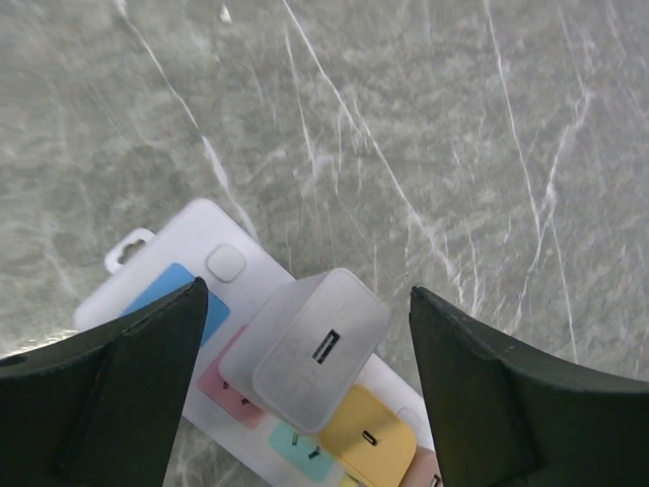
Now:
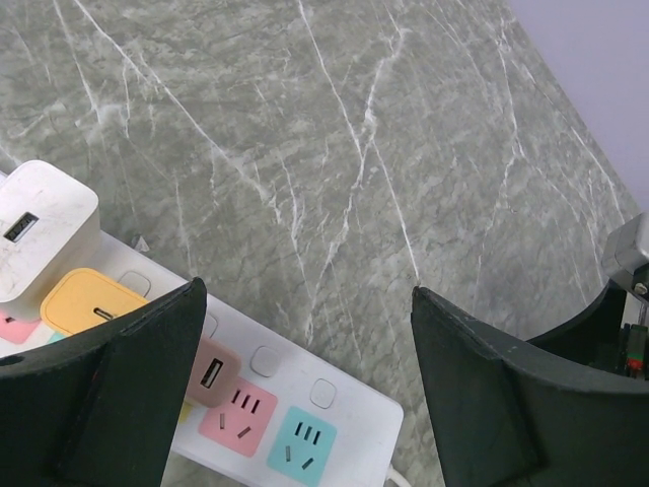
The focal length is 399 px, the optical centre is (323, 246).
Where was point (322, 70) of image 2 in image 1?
[513, 134]
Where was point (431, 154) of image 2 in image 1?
[602, 240]
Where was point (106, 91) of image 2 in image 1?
[323, 140]
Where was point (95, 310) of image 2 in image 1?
[363, 434]
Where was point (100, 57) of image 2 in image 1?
[320, 102]
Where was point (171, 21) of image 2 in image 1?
[384, 67]
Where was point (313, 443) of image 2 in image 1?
out of view
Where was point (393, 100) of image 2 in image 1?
[573, 175]
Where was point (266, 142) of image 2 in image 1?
[457, 211]
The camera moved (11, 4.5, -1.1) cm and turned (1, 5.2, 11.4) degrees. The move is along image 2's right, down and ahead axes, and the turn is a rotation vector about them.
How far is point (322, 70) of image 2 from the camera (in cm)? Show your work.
Match in image 1: (513, 134)
Lens distortion: small
With the camera's turn undone = (513, 134) rotated by (-1, -5.2, -11.4) degrees = (446, 115)
Parallax in x = 446 − 322 = 124 px
Pixels from centre = 446 − 323 = 123 px
Depth = (focal length × move right − pixels from centre × move ahead) / parallax = (399 × 11 − 123 × (-1.1)) / 124 = (4389 − (-135.3)) / 124 = 4524.3 / 124 = 36.5 cm
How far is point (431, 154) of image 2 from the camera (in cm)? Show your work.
Match in image 1: (602, 240)
Lens distortion: small
With the camera's turn undone = (602, 240) rotated by (-1, -5.2, -11.4) degrees = (546, 199)
Parallax in x = 546 − 431 = 115 px
Pixels from centre = 546 − 323 = 223 px
Depth = (focal length × move right − pixels from centre × move ahead) / parallax = (399 × 11 − 223 × (-1.1)) / 115 = (4389 − (-245.3)) / 115 = 4634.3 / 115 = 40.3 cm
